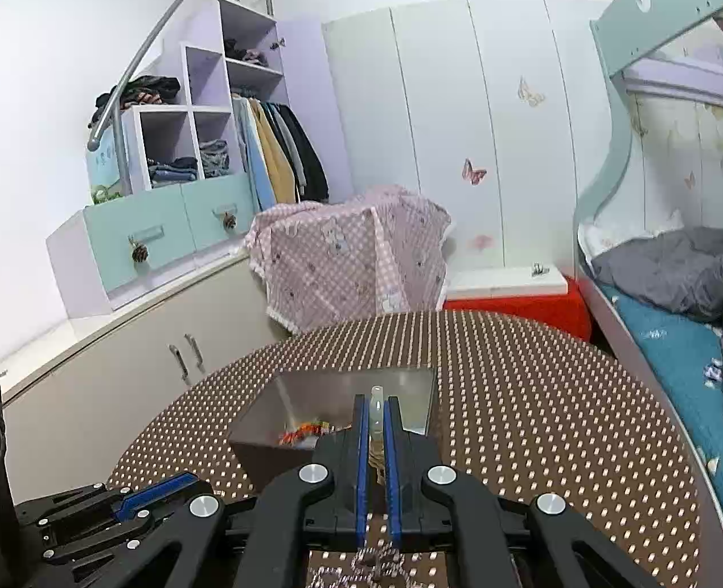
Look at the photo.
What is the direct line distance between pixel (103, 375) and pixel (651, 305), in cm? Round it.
Roughly 159 cm.
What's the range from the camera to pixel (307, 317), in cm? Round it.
126 cm or so.
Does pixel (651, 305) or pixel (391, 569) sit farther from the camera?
Pixel (651, 305) is farther.
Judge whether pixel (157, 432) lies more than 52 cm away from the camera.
no
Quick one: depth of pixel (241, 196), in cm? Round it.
Estimated at 127 cm.
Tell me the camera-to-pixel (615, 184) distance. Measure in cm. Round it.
Roughly 129 cm from the viewpoint.
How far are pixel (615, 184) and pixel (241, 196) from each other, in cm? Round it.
Around 167 cm, point to point.
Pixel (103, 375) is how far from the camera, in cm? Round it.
I'd estimate 63 cm.
